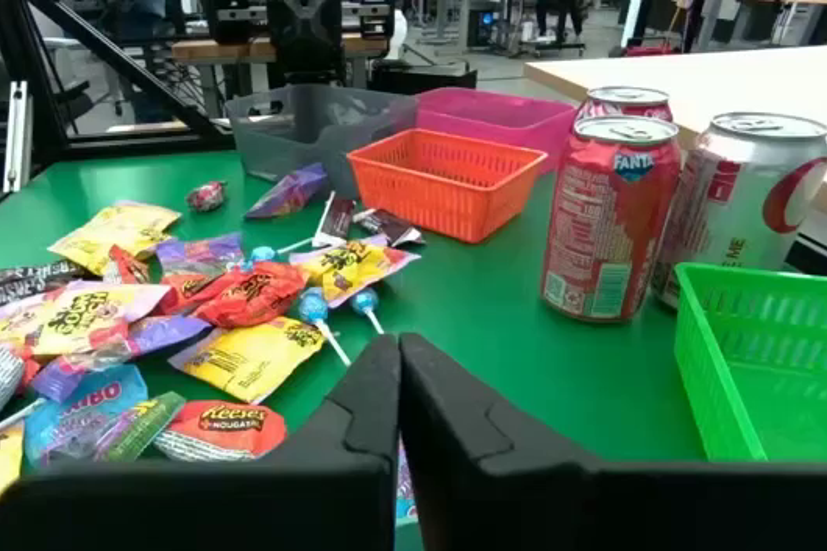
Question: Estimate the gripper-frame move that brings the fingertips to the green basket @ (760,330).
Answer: right: 0.226 meters; down: 0.071 meters; forward: 0.162 meters

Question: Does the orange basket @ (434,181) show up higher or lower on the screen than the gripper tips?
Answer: higher

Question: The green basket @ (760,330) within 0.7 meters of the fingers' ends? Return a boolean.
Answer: true

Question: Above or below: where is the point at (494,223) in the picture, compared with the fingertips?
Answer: above

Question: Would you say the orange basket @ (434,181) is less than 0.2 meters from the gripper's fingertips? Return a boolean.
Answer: false

